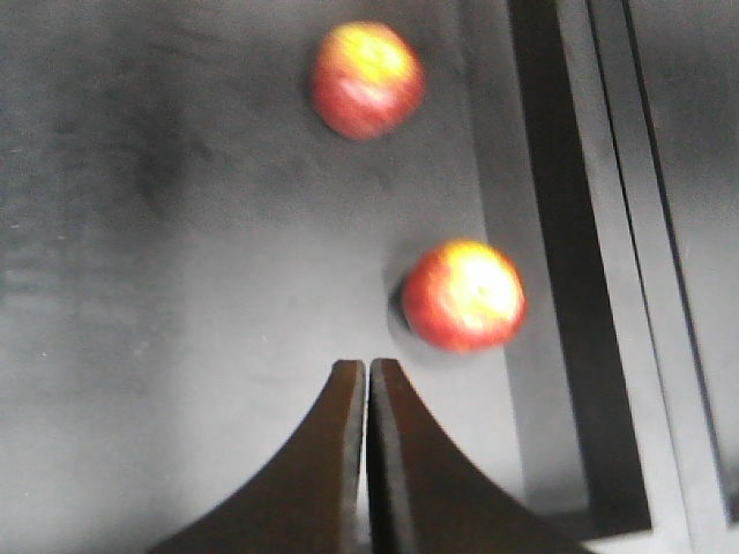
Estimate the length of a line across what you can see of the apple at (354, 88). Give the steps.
Actual size: about 7.5 cm
Endpoints: (324, 119), (403, 40)
Size in pixels = sqrt((403 - 324)^2 + (119 - 40)^2) = 112 px
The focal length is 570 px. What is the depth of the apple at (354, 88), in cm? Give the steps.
Depth = focal length * actual size / size in pixels = 570 * 7.5 / 112 = 38.2 cm
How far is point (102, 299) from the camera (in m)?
0.388
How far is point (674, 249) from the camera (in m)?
0.407
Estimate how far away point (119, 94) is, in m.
0.418
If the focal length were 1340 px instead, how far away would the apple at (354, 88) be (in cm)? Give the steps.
Depth = focal length * actual size / size in pixels = 1340 * 7.5 / 112 = 89.7 cm
